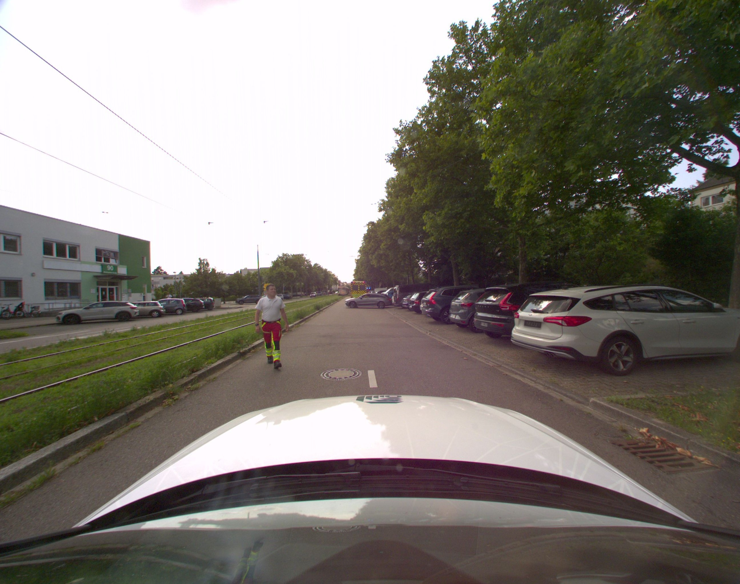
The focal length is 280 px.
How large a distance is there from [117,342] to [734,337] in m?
15.7

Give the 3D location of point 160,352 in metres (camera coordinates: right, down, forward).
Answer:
(-5.88, 1.69, 7.57)

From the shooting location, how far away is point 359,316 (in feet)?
56.8

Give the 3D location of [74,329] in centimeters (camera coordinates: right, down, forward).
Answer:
(-1756, 227, 1617)

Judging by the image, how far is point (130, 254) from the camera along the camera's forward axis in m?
35.6

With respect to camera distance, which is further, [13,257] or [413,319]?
[13,257]

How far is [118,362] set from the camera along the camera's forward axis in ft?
21.3

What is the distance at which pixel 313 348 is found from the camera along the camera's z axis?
24.8ft

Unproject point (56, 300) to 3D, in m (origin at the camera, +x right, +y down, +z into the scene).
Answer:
(-30.80, 0.99, 26.75)

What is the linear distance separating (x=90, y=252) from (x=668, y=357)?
1753 inches

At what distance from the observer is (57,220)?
26.9m

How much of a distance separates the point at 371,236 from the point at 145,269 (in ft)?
107

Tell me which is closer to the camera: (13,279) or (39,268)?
(13,279)

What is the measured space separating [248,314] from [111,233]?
26.7 metres

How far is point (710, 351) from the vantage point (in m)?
4.91

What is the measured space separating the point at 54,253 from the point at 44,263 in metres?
6.18

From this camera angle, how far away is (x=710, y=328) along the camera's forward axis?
4.87m

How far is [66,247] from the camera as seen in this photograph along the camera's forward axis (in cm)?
3030

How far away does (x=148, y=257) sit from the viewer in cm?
3872

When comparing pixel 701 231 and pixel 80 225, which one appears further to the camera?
pixel 80 225

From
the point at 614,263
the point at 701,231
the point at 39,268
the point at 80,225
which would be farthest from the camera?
the point at 80,225

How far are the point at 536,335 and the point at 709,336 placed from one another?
2.89m

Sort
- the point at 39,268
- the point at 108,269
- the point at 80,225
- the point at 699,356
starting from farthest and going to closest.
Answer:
1. the point at 108,269
2. the point at 80,225
3. the point at 39,268
4. the point at 699,356
